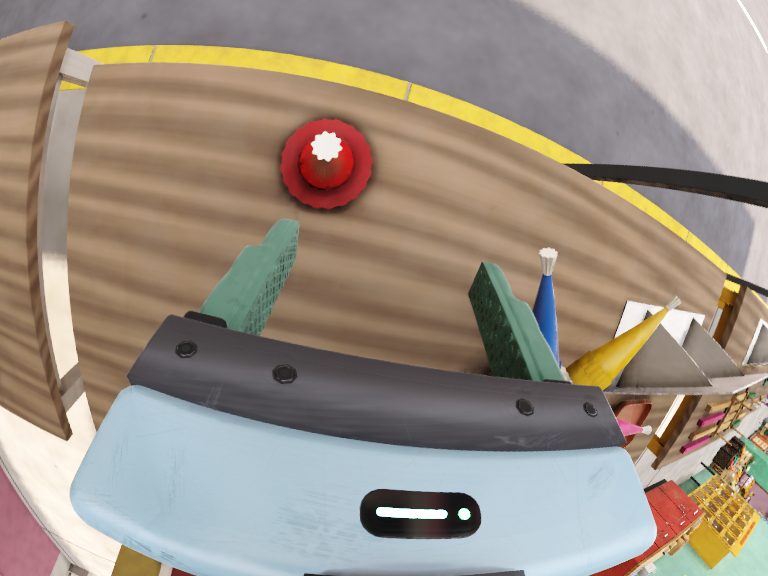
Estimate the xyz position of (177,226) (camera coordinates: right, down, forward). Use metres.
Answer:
(-0.243, -0.072, 0.331)

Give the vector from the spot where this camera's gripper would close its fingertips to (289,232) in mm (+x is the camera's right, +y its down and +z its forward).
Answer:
(-41, -9, -21)

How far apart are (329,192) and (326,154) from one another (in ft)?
0.571

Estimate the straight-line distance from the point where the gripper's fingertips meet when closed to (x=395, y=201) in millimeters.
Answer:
234

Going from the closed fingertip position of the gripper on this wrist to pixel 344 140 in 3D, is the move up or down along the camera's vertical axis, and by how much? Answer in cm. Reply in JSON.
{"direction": "up", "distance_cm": 13.4}

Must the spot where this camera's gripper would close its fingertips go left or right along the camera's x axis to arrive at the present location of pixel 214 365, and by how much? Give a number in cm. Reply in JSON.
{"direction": "left", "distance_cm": 3.4}

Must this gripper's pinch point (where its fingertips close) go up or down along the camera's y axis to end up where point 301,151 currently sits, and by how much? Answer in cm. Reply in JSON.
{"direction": "up", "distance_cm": 12.3}

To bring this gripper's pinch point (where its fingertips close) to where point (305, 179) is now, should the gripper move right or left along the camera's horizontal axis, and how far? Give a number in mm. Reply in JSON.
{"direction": "left", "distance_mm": 81}

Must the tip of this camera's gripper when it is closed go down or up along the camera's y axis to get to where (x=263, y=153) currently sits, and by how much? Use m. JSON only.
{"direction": "up", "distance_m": 0.135}

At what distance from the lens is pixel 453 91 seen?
41.66 inches

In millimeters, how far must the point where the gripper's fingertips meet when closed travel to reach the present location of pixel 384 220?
231

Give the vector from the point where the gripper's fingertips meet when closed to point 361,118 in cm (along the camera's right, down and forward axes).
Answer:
(-2.7, -17.4, 18.0)

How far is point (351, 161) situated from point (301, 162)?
0.157 ft

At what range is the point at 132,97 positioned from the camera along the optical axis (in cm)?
26.8

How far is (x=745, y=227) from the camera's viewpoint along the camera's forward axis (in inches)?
66.05

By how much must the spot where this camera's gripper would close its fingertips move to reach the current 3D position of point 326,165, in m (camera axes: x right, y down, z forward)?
(-0.043, -0.072, 0.066)

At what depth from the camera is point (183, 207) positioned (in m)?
0.326

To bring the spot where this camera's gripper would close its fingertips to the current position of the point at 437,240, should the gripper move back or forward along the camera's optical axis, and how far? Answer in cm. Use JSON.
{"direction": "forward", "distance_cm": 24.0}

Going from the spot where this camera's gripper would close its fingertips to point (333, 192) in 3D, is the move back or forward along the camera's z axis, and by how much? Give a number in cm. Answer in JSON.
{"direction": "forward", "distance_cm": 19.1}
